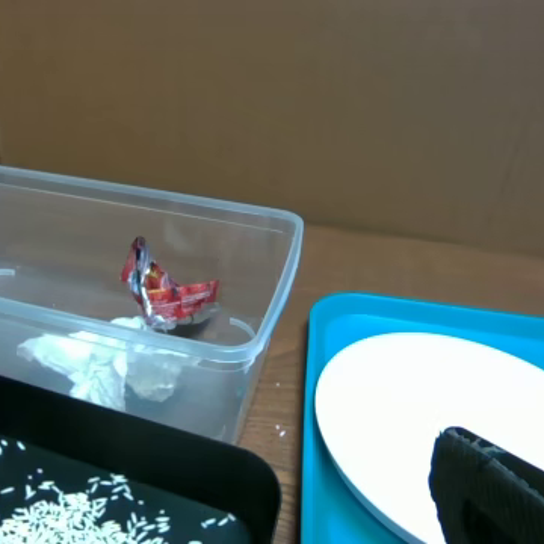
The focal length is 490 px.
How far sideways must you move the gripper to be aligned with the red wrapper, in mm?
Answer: 16 to the left
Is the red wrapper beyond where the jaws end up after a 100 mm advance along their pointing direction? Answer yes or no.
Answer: Yes.
